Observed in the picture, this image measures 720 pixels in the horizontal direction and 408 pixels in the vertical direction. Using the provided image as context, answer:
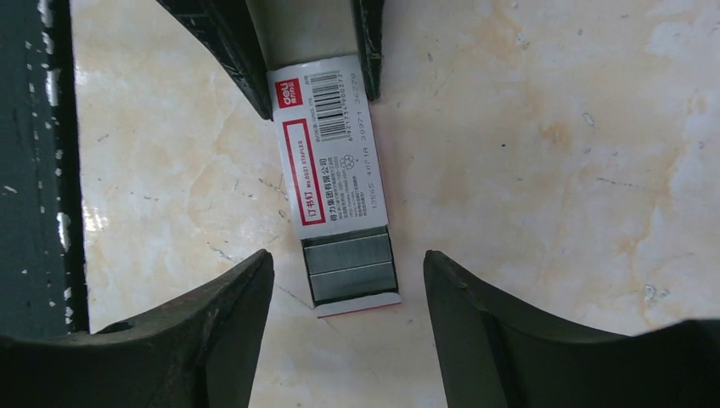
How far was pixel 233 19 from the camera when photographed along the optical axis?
12.0 centimetres

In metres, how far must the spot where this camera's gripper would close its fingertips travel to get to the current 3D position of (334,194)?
0.028

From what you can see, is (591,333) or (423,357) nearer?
(591,333)

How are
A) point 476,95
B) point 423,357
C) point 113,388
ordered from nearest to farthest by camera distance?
point 113,388, point 476,95, point 423,357

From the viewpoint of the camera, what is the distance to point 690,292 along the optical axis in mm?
166

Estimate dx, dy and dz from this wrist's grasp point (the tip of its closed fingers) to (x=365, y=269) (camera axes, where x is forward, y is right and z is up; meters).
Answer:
(0.014, 0.006, -0.007)

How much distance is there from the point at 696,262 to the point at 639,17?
0.110m

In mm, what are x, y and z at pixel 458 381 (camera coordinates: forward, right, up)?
(106, 28, -50)

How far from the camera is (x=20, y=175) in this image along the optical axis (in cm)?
16.3

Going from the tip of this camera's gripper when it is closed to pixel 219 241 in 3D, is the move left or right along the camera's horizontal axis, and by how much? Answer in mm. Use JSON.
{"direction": "left", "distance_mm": 61}

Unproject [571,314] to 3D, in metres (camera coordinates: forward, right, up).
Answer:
(0.170, 0.099, -0.050)

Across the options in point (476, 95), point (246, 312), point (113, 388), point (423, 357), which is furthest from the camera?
point (423, 357)

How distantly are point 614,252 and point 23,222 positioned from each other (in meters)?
0.270

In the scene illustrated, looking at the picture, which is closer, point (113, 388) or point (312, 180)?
point (113, 388)

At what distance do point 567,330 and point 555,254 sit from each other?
10.7cm

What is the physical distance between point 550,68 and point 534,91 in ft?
0.035

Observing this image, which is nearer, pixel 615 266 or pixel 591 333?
pixel 591 333

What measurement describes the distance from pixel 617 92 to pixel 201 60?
173 millimetres

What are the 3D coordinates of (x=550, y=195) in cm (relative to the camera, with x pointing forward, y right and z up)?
(15.9, 8.3, 0.5)

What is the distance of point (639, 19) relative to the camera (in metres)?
0.144

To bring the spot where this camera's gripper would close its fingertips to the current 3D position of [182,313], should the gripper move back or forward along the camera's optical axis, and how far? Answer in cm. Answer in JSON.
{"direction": "back", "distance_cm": 6.6}

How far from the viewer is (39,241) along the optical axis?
169 millimetres

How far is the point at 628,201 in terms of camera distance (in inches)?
6.25

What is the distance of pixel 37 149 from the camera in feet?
0.526

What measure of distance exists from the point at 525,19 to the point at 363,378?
0.574 feet

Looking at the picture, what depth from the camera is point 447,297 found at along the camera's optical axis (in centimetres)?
11.7

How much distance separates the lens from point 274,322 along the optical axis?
0.175 metres
